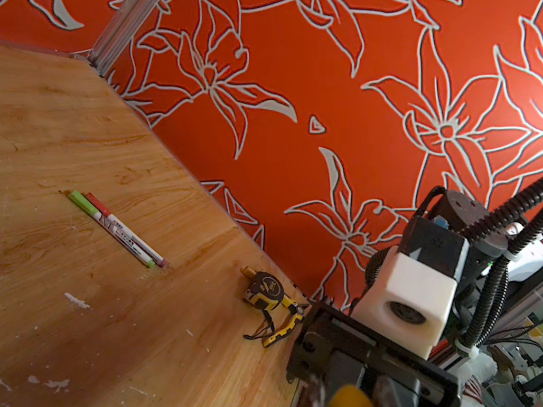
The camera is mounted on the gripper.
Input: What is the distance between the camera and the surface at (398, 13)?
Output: Relative to the camera, the surface at (398, 13) sits at a depth of 68.0cm.
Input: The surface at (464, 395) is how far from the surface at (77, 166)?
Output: A straight line from the surface at (77, 166) to the surface at (464, 395) would be 94.4cm long.
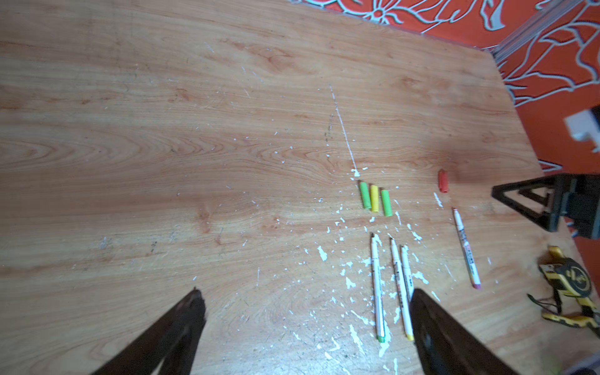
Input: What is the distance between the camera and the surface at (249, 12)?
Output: Relative to the camera, the surface at (249, 12) sits at a depth of 40.4cm.
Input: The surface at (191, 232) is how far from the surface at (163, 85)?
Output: A straight line from the surface at (163, 85) to the surface at (191, 232) would be 20.9cm long.
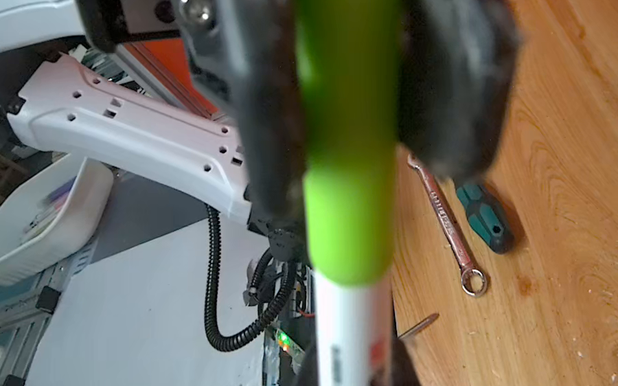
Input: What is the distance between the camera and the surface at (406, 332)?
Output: Relative to the camera, the surface at (406, 332) sits at a depth of 42.5cm.
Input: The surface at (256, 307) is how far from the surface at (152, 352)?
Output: A straight line from the surface at (152, 352) to the surface at (256, 307) would be 14.2cm long.
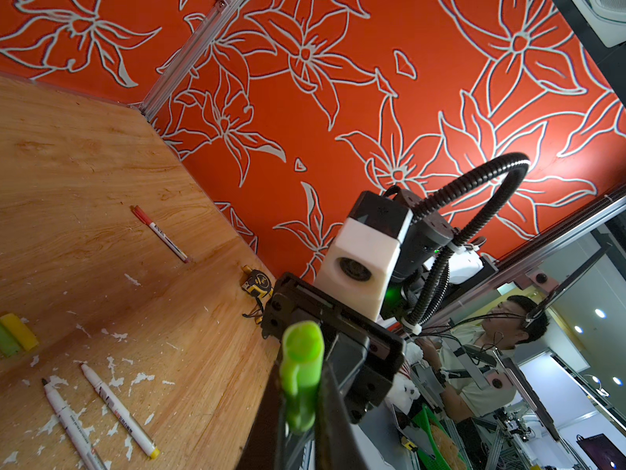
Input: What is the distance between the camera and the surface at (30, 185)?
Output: Relative to the camera, the surface at (30, 185) sits at a depth of 35.6cm.
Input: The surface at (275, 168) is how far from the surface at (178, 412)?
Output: A straight line from the surface at (178, 412) to the surface at (275, 168) would be 61.3cm long.
